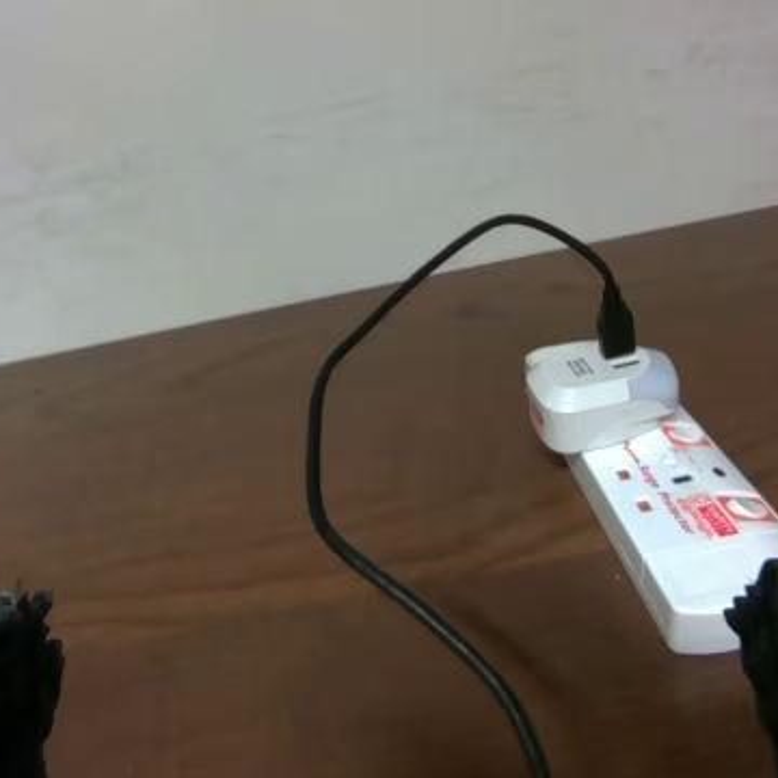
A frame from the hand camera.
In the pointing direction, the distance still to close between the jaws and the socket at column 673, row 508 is 0.18 m.
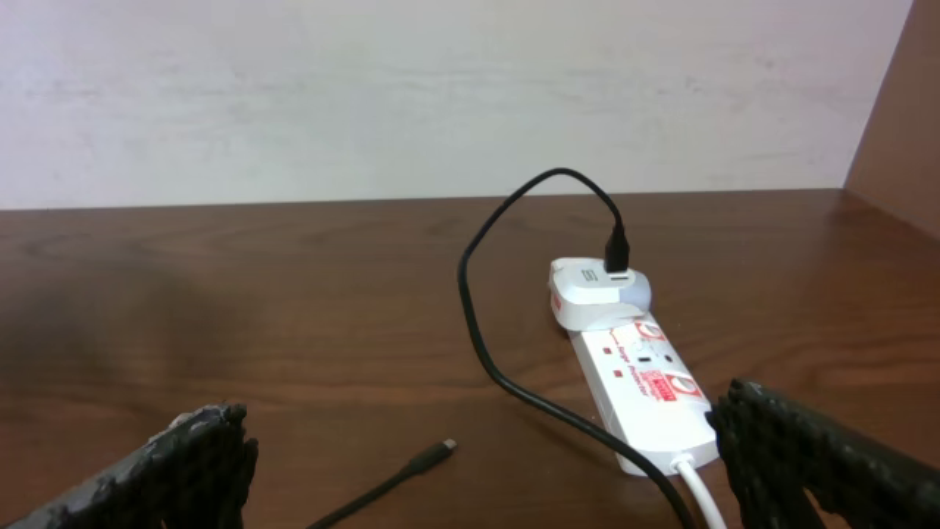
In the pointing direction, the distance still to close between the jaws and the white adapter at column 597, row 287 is 0.24 m.
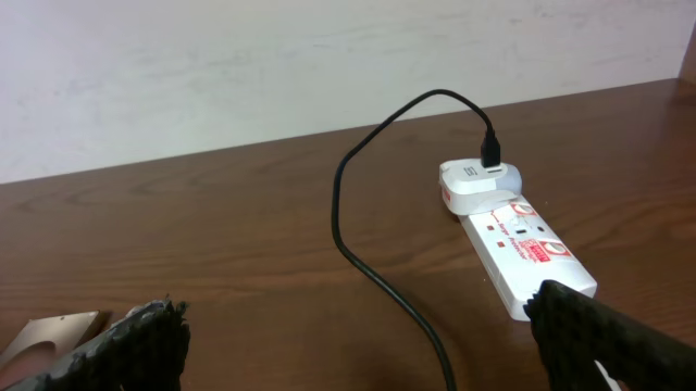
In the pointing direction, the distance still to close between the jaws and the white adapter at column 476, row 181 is 0.22 m.
